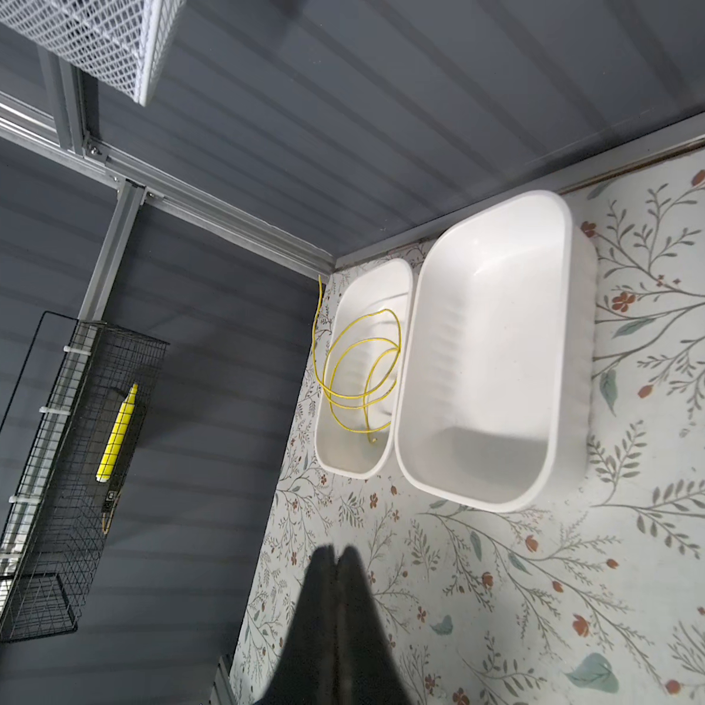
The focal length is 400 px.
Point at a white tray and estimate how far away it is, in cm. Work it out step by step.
Location: (489, 429)
Edge pixels: (407, 344), (591, 356)
Apparent size = √((591 − 407)² + (356 − 344)²) = 184 px
Real size ≈ 16.5 cm
Distance from the camera = focal length × real size ÷ apparent size = 400 × 16.5 ÷ 184 = 35.9 cm
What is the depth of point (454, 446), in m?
0.399
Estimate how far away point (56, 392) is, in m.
0.598
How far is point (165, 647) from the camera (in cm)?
69.0
